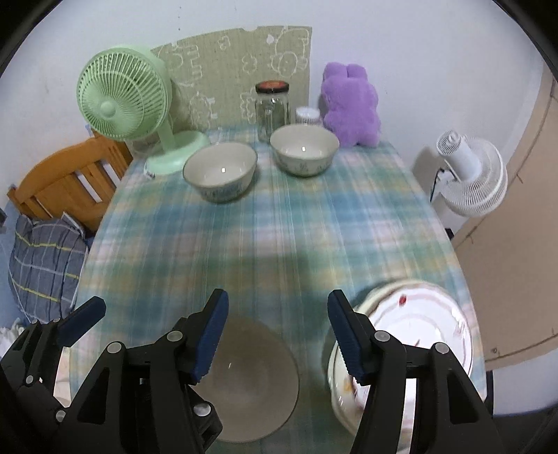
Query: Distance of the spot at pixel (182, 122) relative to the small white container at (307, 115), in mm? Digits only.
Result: 337
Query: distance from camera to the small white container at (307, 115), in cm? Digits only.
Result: 41
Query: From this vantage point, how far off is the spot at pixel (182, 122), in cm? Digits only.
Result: 48
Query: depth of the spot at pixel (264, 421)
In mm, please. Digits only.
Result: 180
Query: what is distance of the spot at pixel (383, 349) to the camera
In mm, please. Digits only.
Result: 64
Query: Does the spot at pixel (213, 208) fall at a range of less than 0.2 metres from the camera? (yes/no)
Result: no
